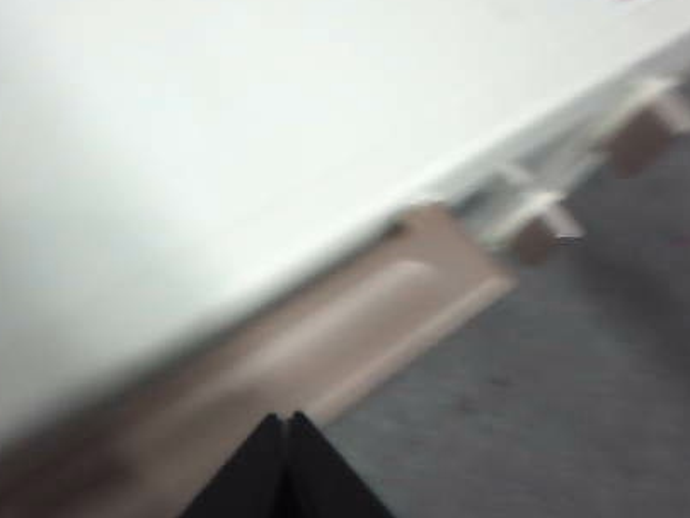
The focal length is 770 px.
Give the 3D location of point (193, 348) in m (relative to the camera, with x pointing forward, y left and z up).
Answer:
(0.154, 0.030, -0.018)

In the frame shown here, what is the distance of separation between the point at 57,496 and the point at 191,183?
0.066 meters

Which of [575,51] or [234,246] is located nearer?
[234,246]

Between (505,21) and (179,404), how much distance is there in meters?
0.130

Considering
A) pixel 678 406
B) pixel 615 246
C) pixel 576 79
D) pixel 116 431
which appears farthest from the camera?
pixel 615 246

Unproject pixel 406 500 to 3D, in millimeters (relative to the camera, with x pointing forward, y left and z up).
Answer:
(359, -28, -110)

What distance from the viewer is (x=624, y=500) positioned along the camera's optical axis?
39.2cm

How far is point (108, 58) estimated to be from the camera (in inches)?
6.60

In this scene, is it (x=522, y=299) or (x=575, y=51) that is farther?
(x=522, y=299)

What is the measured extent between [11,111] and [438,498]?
0.902 ft

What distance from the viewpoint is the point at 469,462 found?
0.376m

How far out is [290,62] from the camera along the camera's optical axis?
181 millimetres

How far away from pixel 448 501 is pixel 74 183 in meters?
0.268

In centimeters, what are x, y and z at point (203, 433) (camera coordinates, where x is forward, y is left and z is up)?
(14.8, 2.7, -3.4)

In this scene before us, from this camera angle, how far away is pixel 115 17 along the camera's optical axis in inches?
6.81

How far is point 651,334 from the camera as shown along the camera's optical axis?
44.4 cm

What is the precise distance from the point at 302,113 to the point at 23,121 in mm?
60

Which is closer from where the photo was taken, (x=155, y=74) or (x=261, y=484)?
(x=261, y=484)

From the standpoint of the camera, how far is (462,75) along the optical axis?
19.3cm

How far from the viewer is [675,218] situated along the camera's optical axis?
49.1 centimetres

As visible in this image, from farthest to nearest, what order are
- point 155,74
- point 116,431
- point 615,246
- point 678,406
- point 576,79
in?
point 615,246, point 678,406, point 576,79, point 155,74, point 116,431

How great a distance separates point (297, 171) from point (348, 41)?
0.041 metres

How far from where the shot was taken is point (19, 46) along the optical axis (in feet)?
0.534
